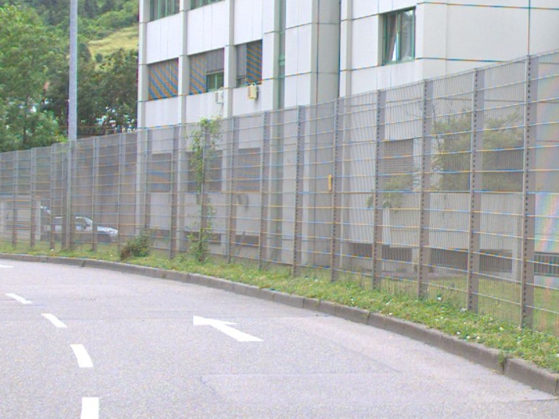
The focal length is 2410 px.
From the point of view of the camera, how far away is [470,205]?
25.1 meters

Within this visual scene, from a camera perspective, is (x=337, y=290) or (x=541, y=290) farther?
(x=337, y=290)

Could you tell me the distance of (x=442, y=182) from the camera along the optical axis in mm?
26429

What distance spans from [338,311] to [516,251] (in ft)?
21.5

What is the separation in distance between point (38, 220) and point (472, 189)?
36.1 m

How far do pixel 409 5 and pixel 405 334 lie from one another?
5103 cm

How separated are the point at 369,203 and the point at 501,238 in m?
7.13

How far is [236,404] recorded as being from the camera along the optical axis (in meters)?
17.2

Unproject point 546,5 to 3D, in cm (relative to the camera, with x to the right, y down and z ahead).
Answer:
(808, -616, 7287)

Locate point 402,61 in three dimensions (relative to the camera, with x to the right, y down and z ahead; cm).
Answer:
(393, -470, 7653)

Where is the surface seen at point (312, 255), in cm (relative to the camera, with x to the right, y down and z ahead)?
(47, 65, 3405)

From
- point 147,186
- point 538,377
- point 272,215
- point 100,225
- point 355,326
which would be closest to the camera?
point 538,377

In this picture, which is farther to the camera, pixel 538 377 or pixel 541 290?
pixel 541 290

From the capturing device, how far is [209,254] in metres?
42.4

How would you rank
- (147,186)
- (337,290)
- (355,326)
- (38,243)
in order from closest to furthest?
(355,326)
(337,290)
(147,186)
(38,243)

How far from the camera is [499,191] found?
78.2 feet

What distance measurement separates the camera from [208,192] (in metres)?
42.7

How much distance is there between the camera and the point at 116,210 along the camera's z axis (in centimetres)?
5105

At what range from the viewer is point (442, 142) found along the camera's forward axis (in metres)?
26.5

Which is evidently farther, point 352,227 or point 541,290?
point 352,227

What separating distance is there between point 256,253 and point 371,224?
27.2ft

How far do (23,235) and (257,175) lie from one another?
24716mm

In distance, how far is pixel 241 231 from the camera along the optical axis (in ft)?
131
